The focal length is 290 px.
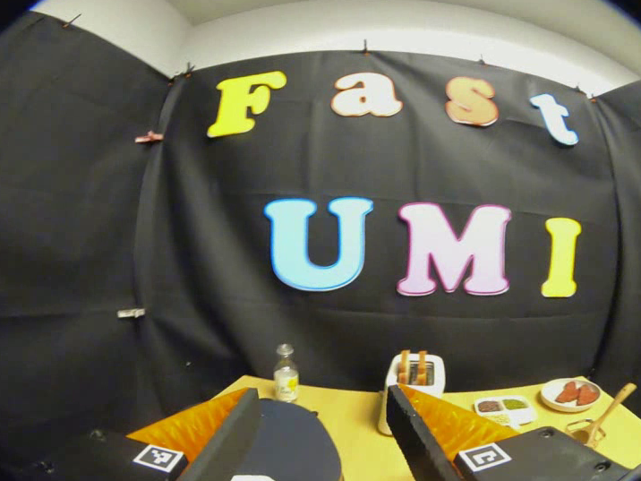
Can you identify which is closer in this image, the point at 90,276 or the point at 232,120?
the point at 90,276

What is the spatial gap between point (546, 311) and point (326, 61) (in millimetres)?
1287

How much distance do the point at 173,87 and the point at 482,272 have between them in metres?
1.533

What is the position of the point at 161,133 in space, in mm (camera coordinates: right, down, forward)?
(-681, -537, 1017)

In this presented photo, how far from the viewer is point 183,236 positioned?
3.139 feet

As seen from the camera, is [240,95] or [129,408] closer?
[129,408]

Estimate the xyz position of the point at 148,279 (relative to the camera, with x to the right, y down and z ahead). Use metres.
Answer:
(-0.650, 0.158, 0.928)

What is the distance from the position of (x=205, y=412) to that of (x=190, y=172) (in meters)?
1.052

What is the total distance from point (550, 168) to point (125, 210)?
4.907 ft

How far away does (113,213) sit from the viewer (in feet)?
2.688

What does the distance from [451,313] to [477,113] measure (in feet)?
2.454

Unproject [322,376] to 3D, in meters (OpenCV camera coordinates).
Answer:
(0.006, 0.486, 0.808)

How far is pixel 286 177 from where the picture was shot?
908 millimetres

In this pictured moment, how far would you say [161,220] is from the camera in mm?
974

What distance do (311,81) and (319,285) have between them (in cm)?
84.5

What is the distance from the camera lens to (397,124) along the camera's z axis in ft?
2.790

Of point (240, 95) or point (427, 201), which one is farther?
point (240, 95)

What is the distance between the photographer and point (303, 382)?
2.669 feet

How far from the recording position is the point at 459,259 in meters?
0.764

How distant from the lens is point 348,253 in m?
0.846

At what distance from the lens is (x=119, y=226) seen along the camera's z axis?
84.9 cm
